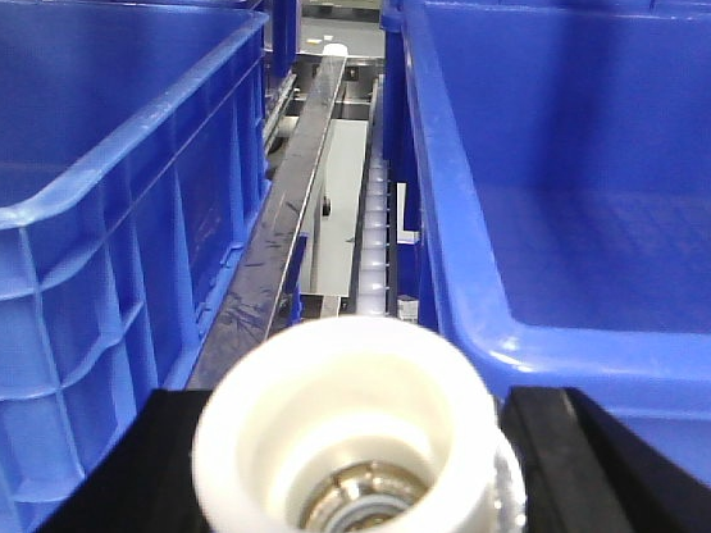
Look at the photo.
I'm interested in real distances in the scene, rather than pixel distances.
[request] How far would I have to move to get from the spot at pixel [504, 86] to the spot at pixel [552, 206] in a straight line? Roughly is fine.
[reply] about 5 inches
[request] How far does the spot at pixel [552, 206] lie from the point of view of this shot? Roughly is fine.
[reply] about 23 inches
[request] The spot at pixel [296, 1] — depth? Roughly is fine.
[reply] about 35 inches
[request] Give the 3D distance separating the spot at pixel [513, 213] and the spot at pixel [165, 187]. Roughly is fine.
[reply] about 13 inches
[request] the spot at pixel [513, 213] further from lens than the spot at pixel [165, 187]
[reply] yes
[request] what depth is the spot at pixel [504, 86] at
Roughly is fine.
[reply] about 22 inches
